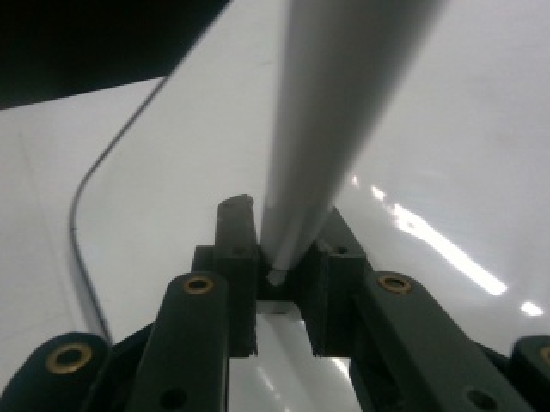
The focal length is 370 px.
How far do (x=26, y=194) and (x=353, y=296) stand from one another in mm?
264

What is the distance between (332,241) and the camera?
8.4 centimetres

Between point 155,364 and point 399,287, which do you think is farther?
point 399,287

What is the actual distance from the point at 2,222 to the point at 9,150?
91mm

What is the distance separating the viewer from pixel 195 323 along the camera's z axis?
2.40 inches

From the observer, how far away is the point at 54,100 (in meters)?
0.356

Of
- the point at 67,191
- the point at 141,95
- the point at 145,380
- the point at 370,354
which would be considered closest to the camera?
the point at 145,380

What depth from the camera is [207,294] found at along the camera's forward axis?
0.069 m

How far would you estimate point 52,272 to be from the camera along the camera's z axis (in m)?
0.208

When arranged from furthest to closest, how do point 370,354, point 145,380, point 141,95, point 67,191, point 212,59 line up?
point 141,95
point 67,191
point 212,59
point 370,354
point 145,380

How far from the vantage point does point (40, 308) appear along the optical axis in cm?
19.0

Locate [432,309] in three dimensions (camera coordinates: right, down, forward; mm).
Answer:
(28, 19, 69)

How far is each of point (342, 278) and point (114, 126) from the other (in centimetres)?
31.1

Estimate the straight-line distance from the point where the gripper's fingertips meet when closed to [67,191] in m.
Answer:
0.212

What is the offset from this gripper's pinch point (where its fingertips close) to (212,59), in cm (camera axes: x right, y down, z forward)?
(-3.0, -8.2, 7.2)

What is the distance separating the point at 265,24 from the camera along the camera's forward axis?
0.172 metres

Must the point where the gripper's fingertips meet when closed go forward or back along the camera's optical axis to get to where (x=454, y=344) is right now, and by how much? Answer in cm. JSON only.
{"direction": "back", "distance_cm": 5.2}

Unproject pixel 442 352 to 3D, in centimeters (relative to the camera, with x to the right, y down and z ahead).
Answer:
(2.5, 2.2, 5.9)

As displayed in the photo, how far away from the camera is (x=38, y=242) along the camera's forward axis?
0.730ft

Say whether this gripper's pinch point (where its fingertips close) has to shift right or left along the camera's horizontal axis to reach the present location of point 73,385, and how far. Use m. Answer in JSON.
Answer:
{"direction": "left", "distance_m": 0.027}

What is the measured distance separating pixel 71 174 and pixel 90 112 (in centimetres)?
9.8

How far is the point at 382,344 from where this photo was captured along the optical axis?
6.6cm

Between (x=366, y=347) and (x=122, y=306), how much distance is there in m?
0.157

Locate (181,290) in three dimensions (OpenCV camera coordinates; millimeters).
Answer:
(-18, 16, 70)

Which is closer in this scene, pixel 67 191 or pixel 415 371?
pixel 415 371

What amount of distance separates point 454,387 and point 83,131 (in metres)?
0.343

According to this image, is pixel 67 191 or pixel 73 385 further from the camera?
pixel 67 191
